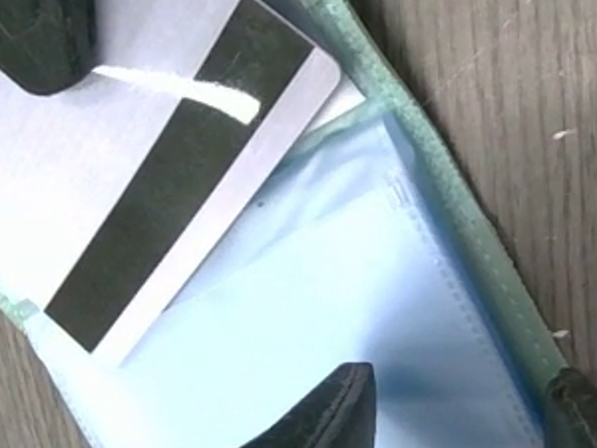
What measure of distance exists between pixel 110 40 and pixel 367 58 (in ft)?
0.14

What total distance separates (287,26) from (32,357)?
10.4 centimetres

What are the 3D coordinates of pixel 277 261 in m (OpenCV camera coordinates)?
(-0.003, 0.007, 0.157)

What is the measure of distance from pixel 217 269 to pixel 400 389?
0.04 meters

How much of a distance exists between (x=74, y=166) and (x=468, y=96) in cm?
7.2

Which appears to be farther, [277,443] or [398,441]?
[398,441]

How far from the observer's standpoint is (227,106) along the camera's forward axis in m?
0.15

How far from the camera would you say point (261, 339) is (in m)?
0.16

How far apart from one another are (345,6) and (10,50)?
53 millimetres

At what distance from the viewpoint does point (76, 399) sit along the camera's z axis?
18.8 cm

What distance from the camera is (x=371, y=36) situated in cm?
14.4

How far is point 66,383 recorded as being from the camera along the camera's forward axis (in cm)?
18.8

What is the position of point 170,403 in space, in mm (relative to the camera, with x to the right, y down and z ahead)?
(-24, 36, 177)

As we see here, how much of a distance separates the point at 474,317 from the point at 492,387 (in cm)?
1.3

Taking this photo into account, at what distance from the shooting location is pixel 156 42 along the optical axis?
14.6 centimetres

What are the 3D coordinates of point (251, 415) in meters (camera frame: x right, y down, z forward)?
(-0.008, 0.037, 0.168)

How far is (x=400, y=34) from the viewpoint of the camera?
14.4 cm

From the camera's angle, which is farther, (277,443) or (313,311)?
(313,311)

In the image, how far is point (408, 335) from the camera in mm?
147

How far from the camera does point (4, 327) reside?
20.3 cm
